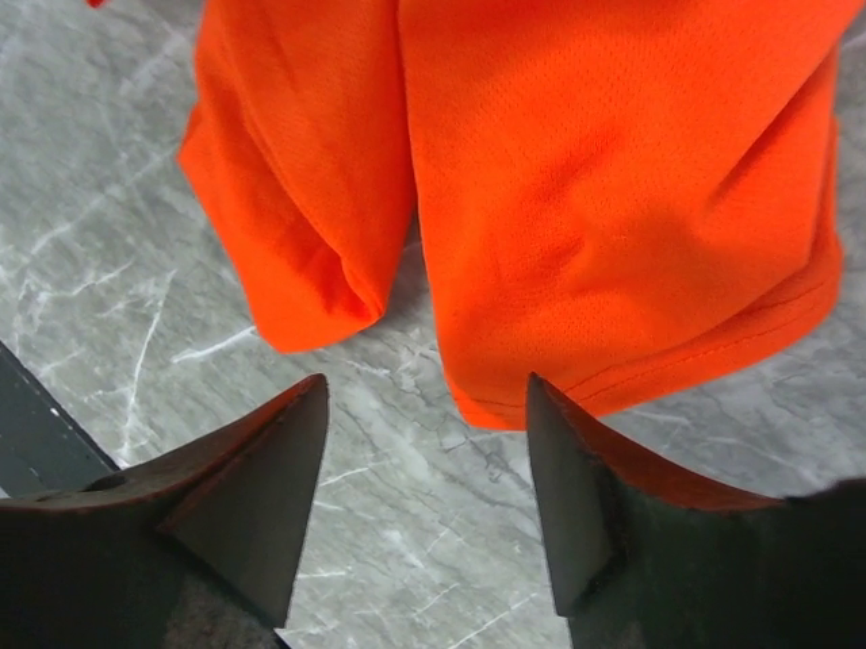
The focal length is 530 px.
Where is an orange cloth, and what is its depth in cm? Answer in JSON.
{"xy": [620, 161], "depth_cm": 11.5}
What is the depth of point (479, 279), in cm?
15.1
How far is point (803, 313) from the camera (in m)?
0.130
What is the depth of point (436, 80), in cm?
13.0
